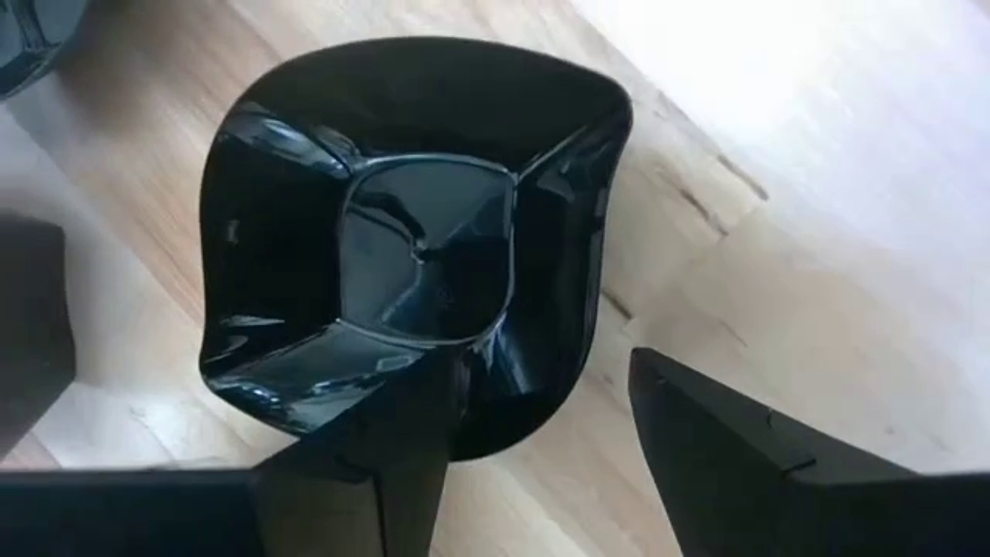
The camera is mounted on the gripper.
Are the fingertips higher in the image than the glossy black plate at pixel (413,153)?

No.

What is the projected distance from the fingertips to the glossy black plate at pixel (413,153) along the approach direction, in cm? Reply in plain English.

About 1.6 cm along the axis.

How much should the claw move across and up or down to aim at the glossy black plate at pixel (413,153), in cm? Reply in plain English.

Adjust 2.8 cm to the left and 4.3 cm up.

